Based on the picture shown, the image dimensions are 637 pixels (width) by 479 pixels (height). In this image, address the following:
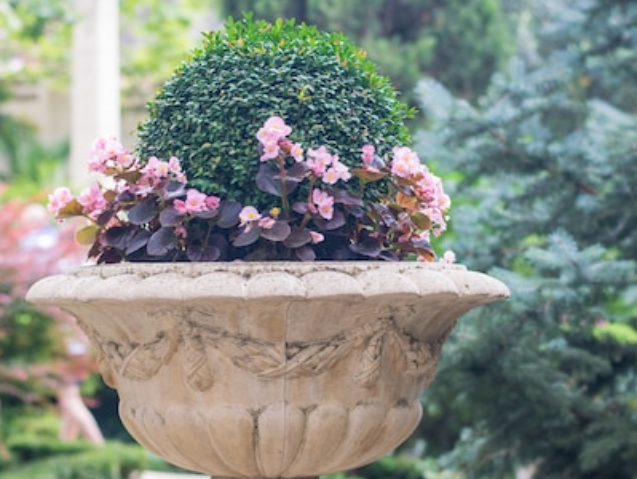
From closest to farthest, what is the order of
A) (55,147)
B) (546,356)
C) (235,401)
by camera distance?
1. (235,401)
2. (546,356)
3. (55,147)

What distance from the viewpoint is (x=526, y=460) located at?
4964 mm

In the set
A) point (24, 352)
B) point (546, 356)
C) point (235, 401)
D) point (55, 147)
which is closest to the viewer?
point (235, 401)

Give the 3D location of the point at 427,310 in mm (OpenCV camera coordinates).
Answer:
(259, 170, 3134)

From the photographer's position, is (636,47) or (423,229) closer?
(423,229)

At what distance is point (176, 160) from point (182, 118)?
168 millimetres

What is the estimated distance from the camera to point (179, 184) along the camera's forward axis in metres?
3.15

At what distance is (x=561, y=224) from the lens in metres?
5.01

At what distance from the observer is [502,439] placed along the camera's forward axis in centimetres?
487

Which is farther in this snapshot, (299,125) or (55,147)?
(55,147)

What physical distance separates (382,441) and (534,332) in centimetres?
146

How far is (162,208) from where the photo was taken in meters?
3.17

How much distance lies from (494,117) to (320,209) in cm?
202

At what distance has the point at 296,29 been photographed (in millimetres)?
3457

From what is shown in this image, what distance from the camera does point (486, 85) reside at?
36.0 feet

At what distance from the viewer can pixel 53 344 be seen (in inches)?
413

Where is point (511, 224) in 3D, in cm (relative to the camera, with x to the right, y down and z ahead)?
(73, -6, 501)

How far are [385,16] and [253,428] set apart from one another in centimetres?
824

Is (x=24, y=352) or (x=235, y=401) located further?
(x=24, y=352)

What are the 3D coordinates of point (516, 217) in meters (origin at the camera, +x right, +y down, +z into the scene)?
(0.75, -0.08, 5.00)

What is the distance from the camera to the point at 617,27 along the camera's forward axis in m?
5.39

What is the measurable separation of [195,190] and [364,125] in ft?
1.57

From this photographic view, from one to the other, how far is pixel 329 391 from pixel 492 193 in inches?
93.3
